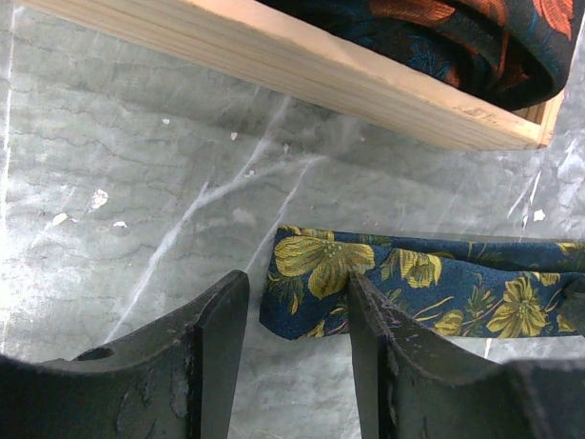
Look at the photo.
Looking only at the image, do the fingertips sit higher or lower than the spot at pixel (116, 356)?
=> The fingertips are higher in the image.
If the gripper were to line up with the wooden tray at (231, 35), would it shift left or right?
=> Should be left.
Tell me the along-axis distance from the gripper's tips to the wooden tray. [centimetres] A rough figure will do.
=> About 2 cm, forward only.
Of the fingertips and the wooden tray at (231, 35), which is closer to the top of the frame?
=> The wooden tray at (231, 35) is closer to the top edge than the fingertips.
